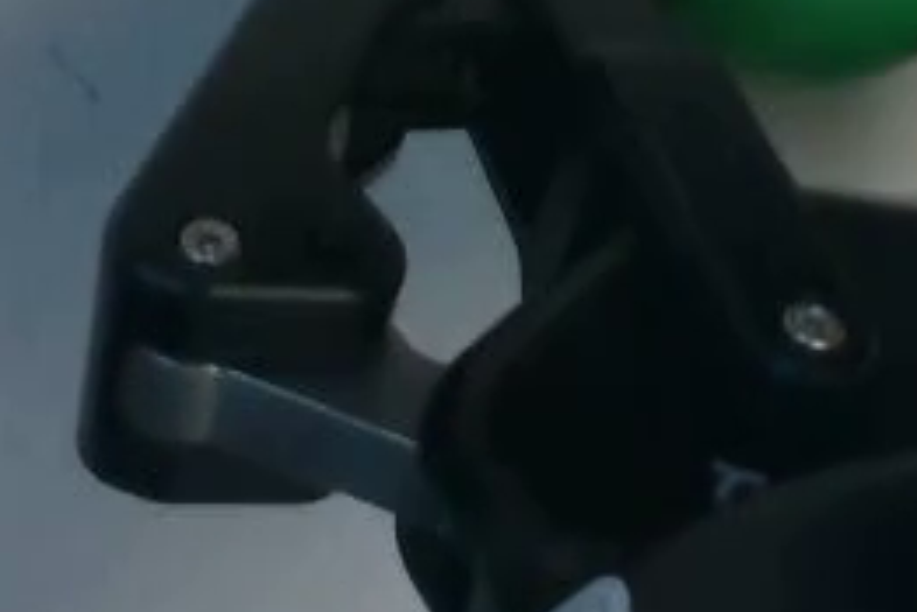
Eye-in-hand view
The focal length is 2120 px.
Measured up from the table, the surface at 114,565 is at 0.0 centimetres.
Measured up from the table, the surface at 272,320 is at 10.3 centimetres.
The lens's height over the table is 22.2 centimetres.
